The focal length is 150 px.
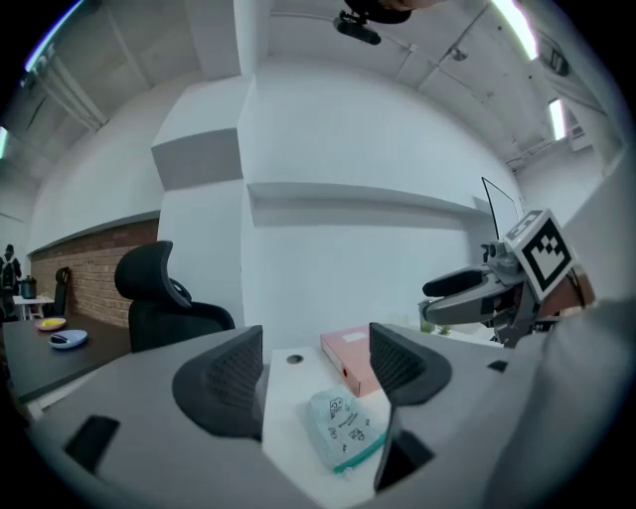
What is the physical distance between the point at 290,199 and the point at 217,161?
1.311 feet

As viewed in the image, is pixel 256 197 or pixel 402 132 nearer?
pixel 256 197

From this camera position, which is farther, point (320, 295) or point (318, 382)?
point (320, 295)

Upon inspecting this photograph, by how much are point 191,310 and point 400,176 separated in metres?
1.110

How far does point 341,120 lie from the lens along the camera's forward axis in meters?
0.723

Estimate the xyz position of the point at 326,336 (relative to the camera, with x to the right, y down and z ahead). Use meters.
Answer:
(0.036, 0.353, 0.585)

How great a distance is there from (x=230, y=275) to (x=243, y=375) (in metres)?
0.526

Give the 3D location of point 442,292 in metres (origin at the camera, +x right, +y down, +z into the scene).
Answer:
(0.174, 0.056, 0.170)

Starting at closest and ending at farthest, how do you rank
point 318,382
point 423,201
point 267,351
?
point 318,382
point 267,351
point 423,201

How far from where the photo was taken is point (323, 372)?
0.423m

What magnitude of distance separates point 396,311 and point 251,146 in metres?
1.185

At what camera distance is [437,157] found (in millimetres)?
869

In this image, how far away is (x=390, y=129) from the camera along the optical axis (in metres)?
0.797

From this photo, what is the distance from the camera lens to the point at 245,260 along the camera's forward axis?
1.878 ft

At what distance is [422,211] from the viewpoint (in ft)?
3.133

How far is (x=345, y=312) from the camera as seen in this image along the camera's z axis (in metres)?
0.752

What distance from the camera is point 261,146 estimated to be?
24.04 inches
